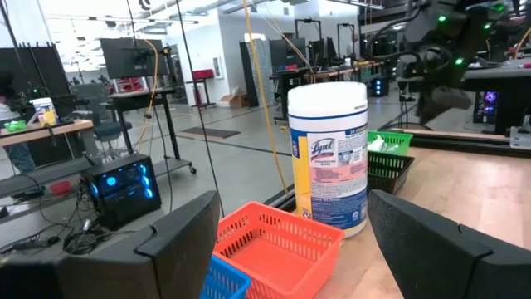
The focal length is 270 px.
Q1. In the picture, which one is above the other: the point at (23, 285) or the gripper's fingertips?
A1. The gripper's fingertips

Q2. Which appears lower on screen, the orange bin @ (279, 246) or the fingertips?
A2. The orange bin @ (279, 246)

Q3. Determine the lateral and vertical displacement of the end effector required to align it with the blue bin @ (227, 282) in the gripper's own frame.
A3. Left: 2.0 inches, down: 6.3 inches

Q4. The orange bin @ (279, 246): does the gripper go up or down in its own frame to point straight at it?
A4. Down

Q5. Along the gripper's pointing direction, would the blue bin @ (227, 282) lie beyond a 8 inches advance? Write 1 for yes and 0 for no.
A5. 0

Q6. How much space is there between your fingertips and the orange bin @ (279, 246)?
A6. ~11.5 inches

